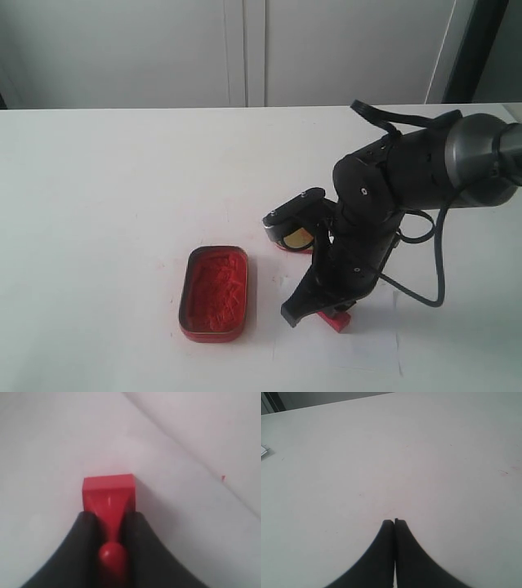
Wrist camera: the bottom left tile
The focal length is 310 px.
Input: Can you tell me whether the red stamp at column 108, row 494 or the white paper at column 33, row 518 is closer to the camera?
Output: the red stamp
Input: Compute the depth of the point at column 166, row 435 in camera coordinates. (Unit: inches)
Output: 5.0 in
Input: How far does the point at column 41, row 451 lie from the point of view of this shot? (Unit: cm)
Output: 12.7 cm
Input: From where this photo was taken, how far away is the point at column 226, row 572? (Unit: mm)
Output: 150 mm
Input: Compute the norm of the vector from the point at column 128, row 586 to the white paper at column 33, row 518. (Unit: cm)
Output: 5.8 cm
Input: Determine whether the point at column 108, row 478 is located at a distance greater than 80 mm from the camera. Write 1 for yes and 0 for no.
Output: 1
